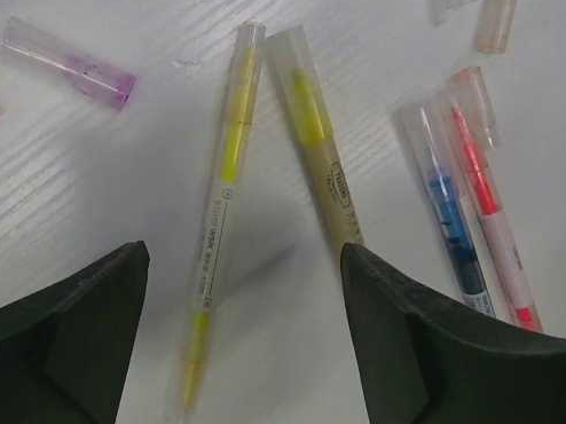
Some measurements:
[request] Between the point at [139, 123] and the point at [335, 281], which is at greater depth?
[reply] the point at [335, 281]
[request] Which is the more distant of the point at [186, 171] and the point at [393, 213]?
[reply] the point at [393, 213]
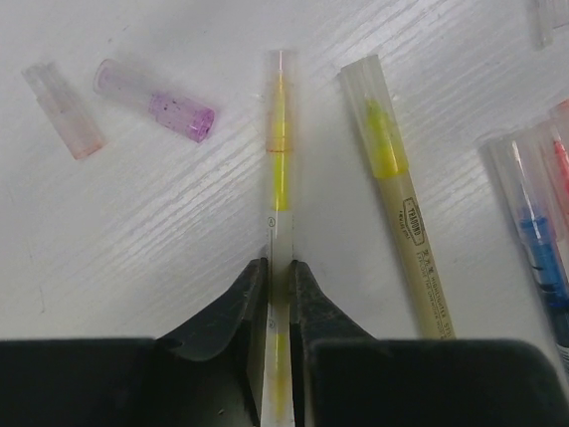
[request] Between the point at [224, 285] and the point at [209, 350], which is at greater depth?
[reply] the point at [224, 285]
